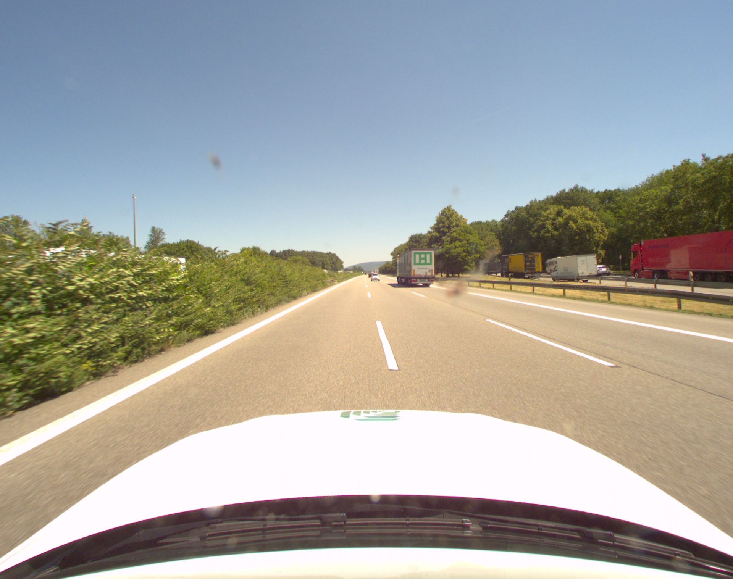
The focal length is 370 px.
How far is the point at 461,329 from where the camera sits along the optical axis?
9.72 metres

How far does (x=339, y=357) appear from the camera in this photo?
22.3 feet

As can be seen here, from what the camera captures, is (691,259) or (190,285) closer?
(190,285)

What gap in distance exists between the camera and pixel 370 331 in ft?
32.2

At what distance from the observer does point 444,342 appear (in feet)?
26.8

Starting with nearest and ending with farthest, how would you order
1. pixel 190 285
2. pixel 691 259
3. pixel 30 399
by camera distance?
pixel 30 399
pixel 190 285
pixel 691 259

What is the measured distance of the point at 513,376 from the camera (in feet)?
17.9

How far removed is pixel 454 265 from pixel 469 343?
72467 mm

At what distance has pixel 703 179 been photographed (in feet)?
112

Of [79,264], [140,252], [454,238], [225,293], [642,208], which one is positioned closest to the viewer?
[79,264]

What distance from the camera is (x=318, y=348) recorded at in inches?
305

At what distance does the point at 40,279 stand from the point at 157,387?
2.39 meters

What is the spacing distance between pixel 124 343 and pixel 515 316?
35.8ft

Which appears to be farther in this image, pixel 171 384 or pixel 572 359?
pixel 572 359

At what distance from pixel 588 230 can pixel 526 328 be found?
72055mm

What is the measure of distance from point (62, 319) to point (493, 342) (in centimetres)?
766

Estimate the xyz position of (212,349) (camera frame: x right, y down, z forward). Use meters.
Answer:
(-3.12, 1.20, 7.59)

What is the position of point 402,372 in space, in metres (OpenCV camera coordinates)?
(0.55, 1.24, 5.73)

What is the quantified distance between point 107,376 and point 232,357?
1920 mm

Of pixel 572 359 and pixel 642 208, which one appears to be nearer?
pixel 572 359

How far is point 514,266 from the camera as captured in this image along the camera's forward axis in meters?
61.9

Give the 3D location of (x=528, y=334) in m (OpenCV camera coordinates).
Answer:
(3.88, 1.05, 8.94)

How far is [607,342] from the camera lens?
307 inches
